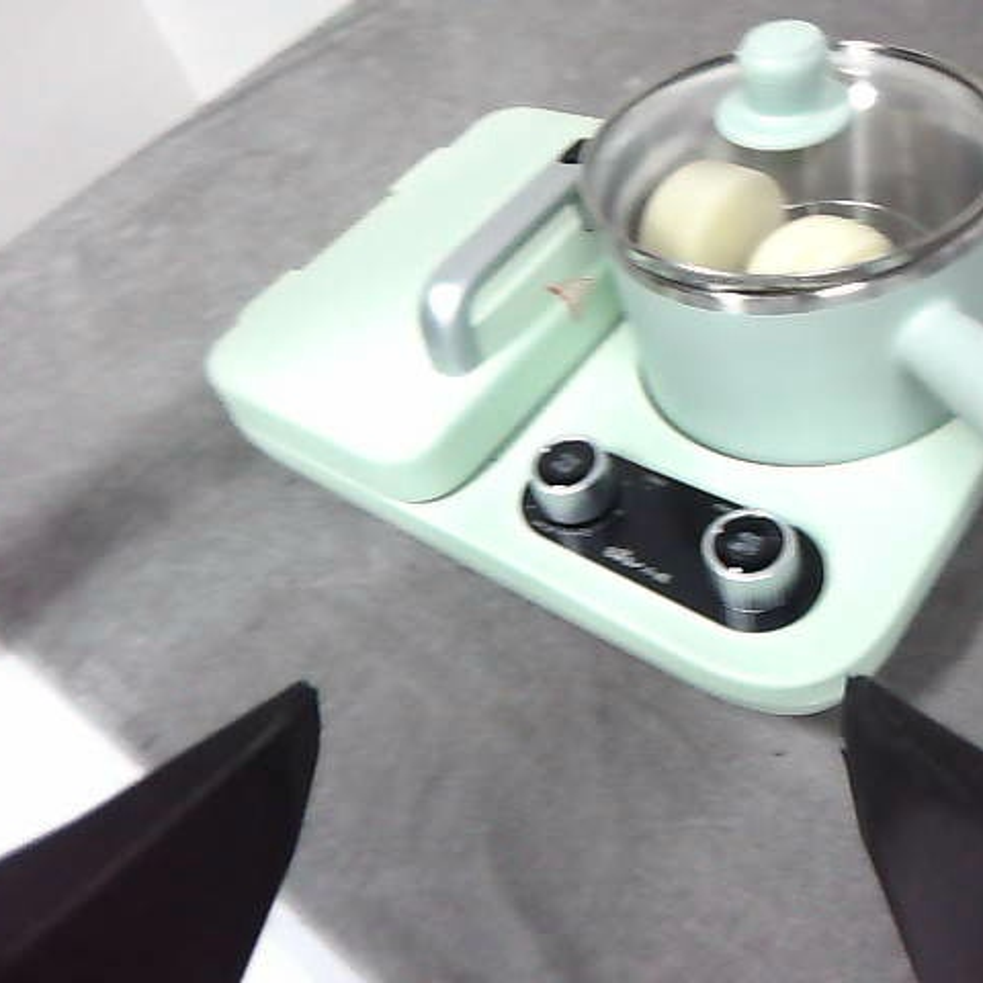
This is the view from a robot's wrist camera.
**How far does the lid at [883, 138] lie from the point of view of this shot, in inches?**
Maybe 14.7 in.

**Where do I need to move, side to side and up and down, to be pointing at the lid at [883, 138], in inches?**
Jog 4.8 in right and 2.7 in up.

